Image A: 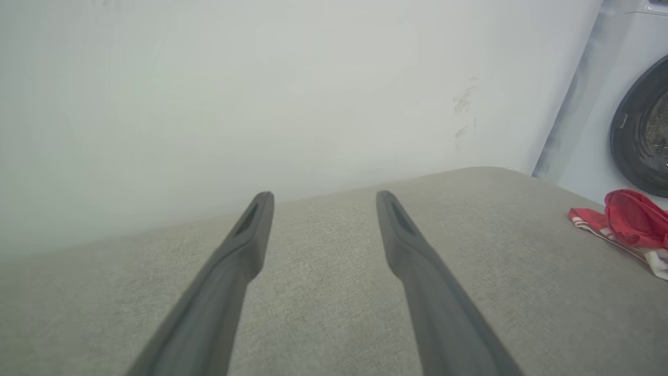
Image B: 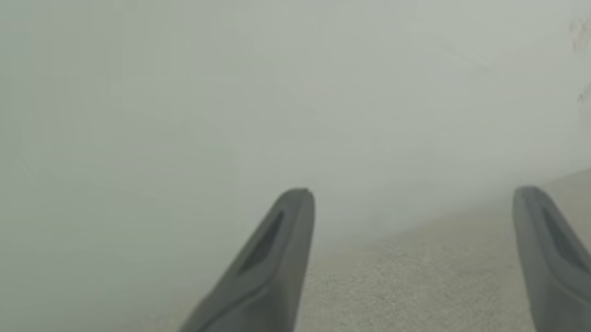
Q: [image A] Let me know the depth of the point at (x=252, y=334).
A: around 18.8 cm
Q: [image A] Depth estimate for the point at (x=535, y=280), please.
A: around 24.8 cm
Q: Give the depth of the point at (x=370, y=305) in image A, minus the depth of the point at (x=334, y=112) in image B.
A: -28.1 cm
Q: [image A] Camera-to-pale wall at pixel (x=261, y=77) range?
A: around 44.3 cm
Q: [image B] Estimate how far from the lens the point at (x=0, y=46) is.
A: around 38.9 cm
